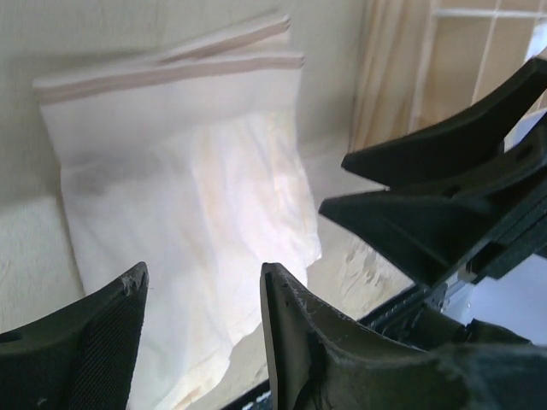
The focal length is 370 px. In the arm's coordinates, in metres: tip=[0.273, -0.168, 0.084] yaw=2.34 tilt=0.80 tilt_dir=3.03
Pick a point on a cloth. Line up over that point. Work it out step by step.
Cloth: pixel (186, 194)
Going straight down, the gripper lands at: (128, 213)
Error right in the picture ≈ 0.038 m
Error up in the picture ≈ 0.005 m
Picture right, in the arm's axes = (cos(yaw), sin(yaw)) = (cos(2.34), sin(2.34)) = (-0.696, 0.718)
Picture up, in the arm's axes = (-sin(yaw), cos(yaw)) = (-0.718, -0.696)
Move = error right · picture right + error up · picture up = 0.038 · (-0.696, 0.718) + 0.005 · (-0.718, -0.696) = (-0.030, 0.024) m
Target = tip + move = (0.273, -0.168) + (-0.030, 0.024) = (0.243, -0.144) m
Length of the move = √((-0.030)² + 0.024²) = 0.038 m
Lined up already (within 0.02 m)? 0.038 ≥ 0.02, so no
